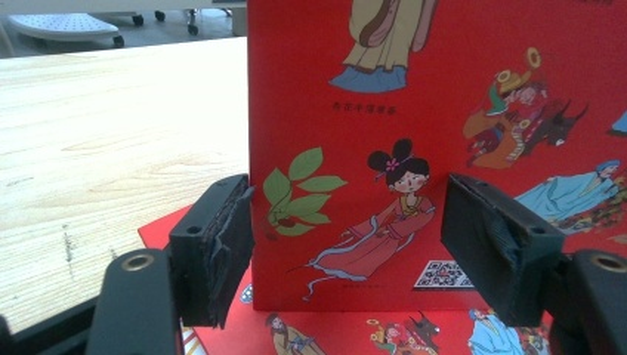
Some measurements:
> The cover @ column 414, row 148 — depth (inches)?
3.7
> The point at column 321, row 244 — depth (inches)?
4.7
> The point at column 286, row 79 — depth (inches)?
3.2
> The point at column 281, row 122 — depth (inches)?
3.4
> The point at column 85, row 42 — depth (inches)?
62.8
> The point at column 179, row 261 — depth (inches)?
2.6
